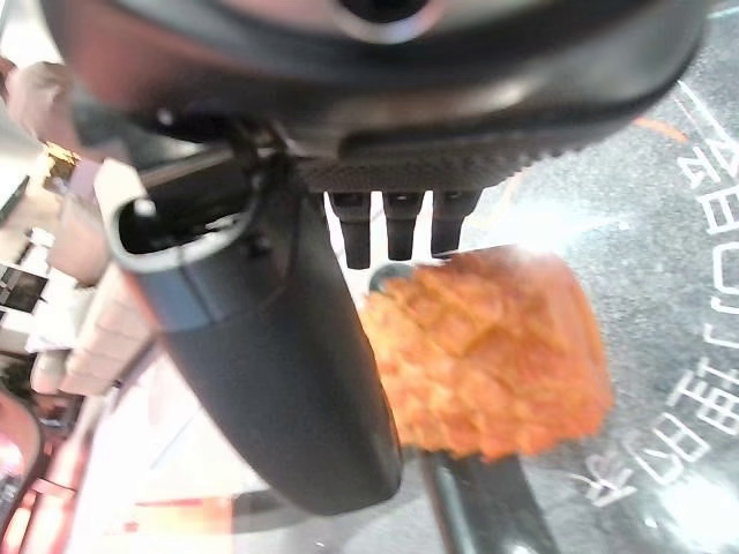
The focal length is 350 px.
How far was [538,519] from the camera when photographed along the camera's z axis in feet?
0.538

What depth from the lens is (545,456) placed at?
17.1 centimetres

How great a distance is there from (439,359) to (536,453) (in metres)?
0.047

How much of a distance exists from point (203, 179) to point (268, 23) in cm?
2.2

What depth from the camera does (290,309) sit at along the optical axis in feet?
0.184

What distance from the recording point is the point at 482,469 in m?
0.182

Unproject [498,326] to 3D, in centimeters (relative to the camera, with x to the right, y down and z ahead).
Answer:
(4.4, 1.3, 11.9)

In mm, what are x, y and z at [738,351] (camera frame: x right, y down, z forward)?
(143, 25, 133)

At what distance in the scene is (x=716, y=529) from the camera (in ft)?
0.395

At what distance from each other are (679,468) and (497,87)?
0.168 metres

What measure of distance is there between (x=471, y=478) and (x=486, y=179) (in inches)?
6.59

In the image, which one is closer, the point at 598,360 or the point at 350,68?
the point at 350,68

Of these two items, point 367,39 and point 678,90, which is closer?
point 367,39

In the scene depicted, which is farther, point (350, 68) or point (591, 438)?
point (591, 438)

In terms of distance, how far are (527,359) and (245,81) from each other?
11.5cm

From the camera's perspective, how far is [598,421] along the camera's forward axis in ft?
0.394

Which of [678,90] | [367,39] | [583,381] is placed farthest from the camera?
[678,90]

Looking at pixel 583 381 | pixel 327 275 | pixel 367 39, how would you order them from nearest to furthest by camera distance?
1. pixel 367 39
2. pixel 327 275
3. pixel 583 381

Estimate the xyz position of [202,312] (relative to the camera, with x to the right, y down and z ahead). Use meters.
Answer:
(-0.024, 0.004, 0.051)

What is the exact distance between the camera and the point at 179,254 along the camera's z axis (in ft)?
0.156

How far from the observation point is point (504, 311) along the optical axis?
0.387 feet

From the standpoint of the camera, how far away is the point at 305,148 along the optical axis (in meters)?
0.055

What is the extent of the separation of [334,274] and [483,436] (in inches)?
3.87
